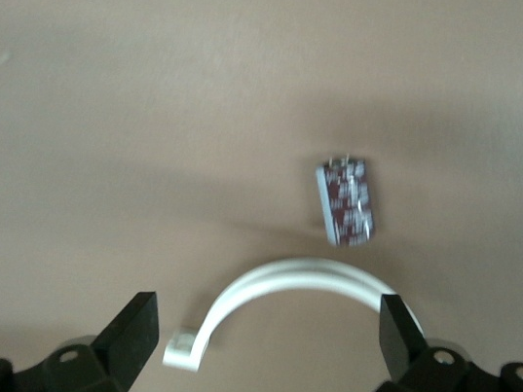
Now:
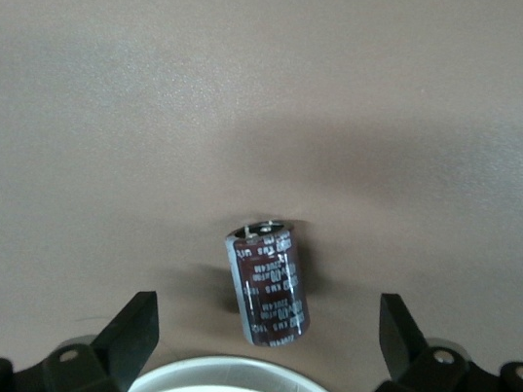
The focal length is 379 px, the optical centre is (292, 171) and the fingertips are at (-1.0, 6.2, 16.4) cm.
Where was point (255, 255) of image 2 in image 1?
[340, 179]
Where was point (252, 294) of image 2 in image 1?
[337, 207]
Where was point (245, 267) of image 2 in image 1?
[334, 187]
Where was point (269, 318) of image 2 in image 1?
[349, 225]
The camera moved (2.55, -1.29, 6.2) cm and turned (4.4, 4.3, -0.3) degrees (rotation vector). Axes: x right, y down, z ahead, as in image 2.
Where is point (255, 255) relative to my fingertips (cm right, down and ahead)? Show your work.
Same point in image 1: (340, 179)
Lens distortion: small
Without the rotation = (340, 179) rotated by (-4.4, -4.3, 0.3) degrees = (311, 208)
Shift in x = 311 - 255 = 56 px
Pixels from centre = 311 - 292 = 19 px
Depth = (focal length * move right - pixels from centre * move ahead) / shift = (379 * 2.55 - 19 * 6.2) / 56 = (966.45 - 117.8) / 56 = 848.65 / 56 = 15.2 cm
Right of the camera = (x - centre x) * depth / focal length = (255 - 292) * 15.2 / 379 = -1.5 cm
Down from the camera = (y - centre y) * depth / focal length = (255 - 171) * 15.2 / 379 = 3.4 cm
From the fingertips = (right, down, depth) - fingertips = (-1.5, 3.4, 15.2) - (-1.0, 6.2, 16.4) = (-0.5, -2.8, -1.2) cm
Between the fingers? no
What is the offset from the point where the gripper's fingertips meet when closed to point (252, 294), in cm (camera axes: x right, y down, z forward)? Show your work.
Same point in image 1: (337, 207)
Lens distortion: small
Without the rotation = (337, 207) rotated by (-4.4, -4.3, 0.3) degrees = (308, 237)
Shift in y = 237 - 294 = -57 px
Pixels from centre = 237 - 171 = 66 px
Depth = (focal length * move down - pixels from centre * move ahead) / shift = (379 * (-1.29) - 66 * 6.2) / (-57) = (-488.91 - 409.2) / (-57) = -898.11 / (-57) = 15.8 cm
Right of the camera = (x - centre x) * depth / focal length = (252 - 292) * 15.8 / 379 = -1.7 cm
Down from the camera = (y - centre y) * depth / focal length = (294 - 171) * 15.8 / 379 = 5.1 cm
From the fingertips = (right, down, depth) - fingertips = (-1.7, 5.1, 15.8) - (-1.0, 6.2, 16.4) = (-0.7, -1.1, -0.6) cm
Between the fingers? maybe
